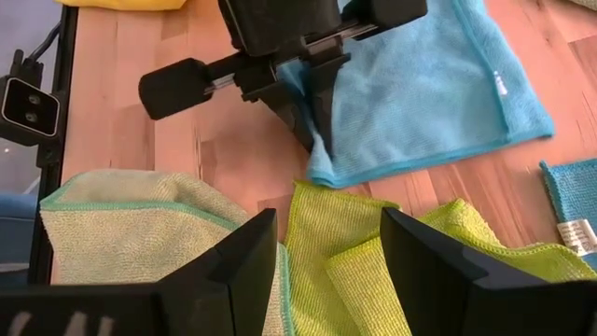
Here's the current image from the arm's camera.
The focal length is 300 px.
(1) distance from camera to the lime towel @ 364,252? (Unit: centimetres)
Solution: 19.3 cm
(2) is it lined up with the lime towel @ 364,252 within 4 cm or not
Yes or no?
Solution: no
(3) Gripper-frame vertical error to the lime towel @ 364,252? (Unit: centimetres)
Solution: down by 6.2 cm
